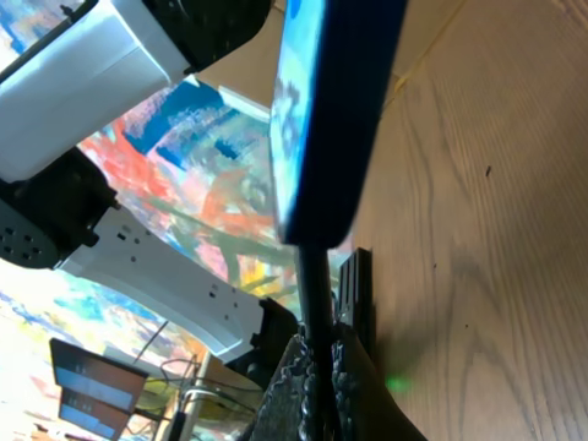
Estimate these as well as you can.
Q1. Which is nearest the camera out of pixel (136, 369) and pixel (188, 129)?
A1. pixel (188, 129)

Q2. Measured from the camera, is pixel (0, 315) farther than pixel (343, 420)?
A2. yes

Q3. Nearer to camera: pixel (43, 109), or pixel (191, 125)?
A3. pixel (43, 109)

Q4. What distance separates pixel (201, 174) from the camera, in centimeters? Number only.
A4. 106

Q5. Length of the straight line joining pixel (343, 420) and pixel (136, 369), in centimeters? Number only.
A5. 167

